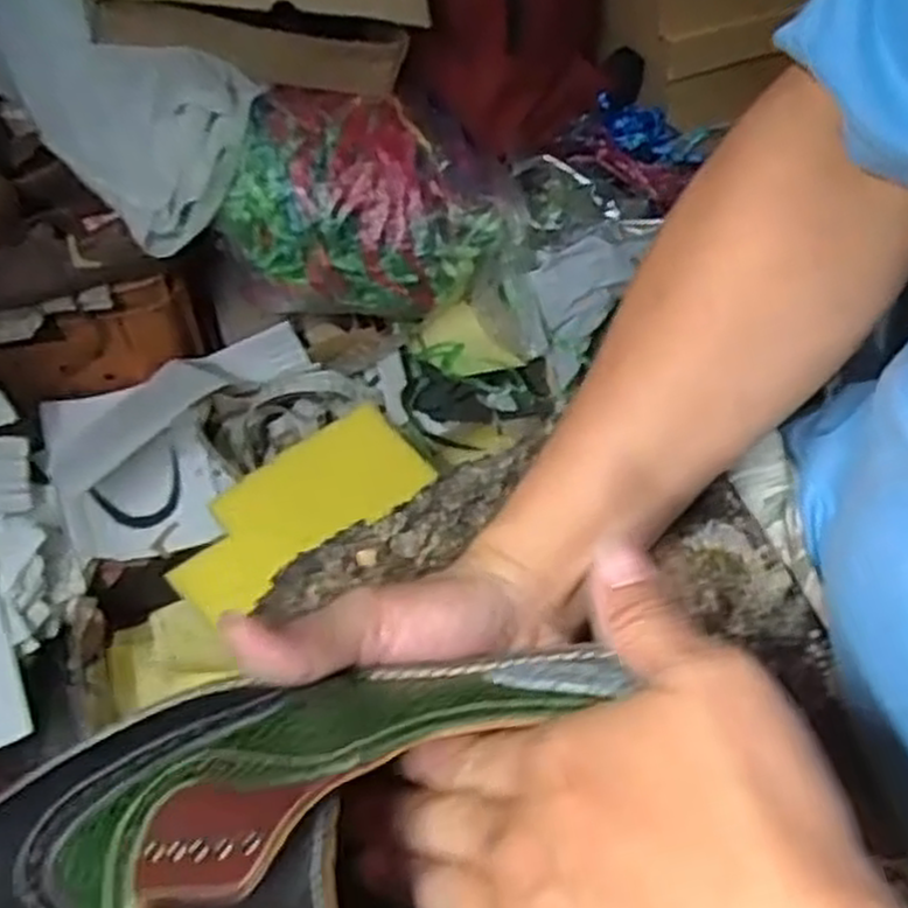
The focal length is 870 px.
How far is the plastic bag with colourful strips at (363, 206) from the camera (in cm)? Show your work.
Edges: (214, 218), (510, 216)
True span ≈ 29.6 cm
Span in the image = sqrt((510 - 214)^2 + (218 - 216)^2) = 296 px
Distance = focal length * true span / span in the image = 870 * 29.6 / 296 = 87.0 cm
